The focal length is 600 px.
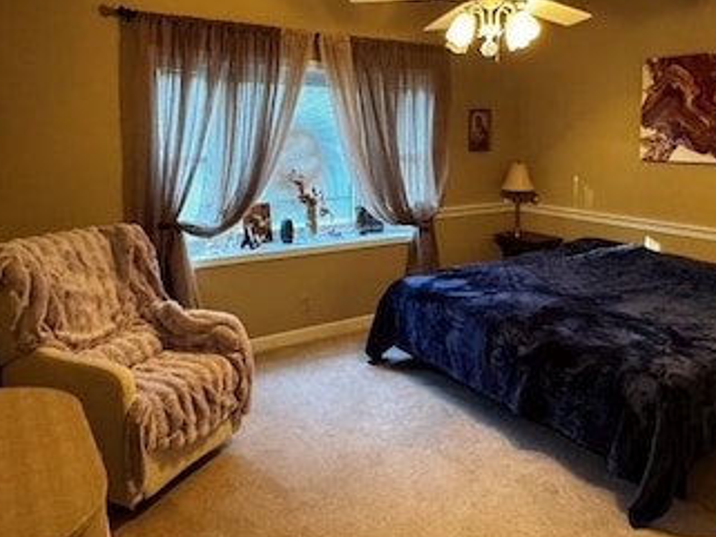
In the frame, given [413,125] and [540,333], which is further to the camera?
[413,125]

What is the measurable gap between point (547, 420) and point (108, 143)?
8.92 ft

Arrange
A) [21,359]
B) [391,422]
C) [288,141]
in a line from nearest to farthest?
[21,359] → [391,422] → [288,141]

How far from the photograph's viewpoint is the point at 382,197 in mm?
4368

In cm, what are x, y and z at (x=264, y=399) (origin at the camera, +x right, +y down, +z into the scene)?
(-52, 69, 344)

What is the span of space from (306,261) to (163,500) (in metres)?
1.94

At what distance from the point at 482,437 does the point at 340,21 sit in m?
2.77

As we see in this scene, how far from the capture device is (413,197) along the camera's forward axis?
14.9 feet

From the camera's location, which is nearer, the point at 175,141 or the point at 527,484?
the point at 527,484

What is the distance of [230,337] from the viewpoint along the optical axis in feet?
9.47

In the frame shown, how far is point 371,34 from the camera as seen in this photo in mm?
4106

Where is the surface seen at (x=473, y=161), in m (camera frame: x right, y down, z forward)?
(0.96, -0.92, 4.92)

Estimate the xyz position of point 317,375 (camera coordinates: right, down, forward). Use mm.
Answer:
(-245, 615, 3763)

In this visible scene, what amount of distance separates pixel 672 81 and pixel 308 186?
2605 mm

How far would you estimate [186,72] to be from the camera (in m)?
3.37

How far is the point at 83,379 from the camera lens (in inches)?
93.8

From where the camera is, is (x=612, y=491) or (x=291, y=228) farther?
(x=291, y=228)

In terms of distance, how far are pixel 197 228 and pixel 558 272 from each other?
7.34ft

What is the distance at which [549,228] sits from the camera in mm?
5028

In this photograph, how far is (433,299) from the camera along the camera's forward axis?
11.3ft

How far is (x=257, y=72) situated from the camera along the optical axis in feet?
11.8

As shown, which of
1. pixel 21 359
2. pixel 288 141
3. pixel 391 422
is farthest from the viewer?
pixel 288 141

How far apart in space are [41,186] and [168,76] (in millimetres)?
911
